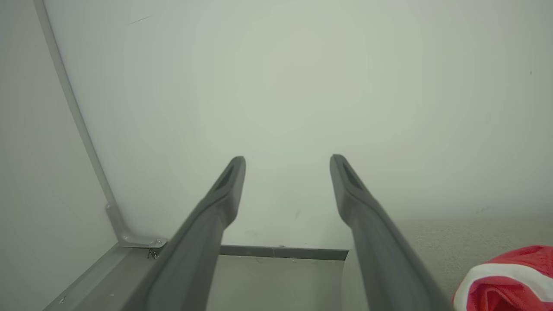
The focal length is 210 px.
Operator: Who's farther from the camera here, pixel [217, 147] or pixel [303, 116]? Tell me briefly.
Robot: Pixel [217, 147] is the more distant one.
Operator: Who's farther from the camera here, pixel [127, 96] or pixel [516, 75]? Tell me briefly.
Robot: Pixel [127, 96] is the more distant one.
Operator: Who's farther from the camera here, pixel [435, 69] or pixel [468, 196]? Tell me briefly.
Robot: Pixel [468, 196] is the more distant one.
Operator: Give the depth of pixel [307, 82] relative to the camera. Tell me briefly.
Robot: 58.2 cm, roughly.
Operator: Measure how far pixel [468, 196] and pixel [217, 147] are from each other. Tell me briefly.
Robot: It's about 78.7 cm.
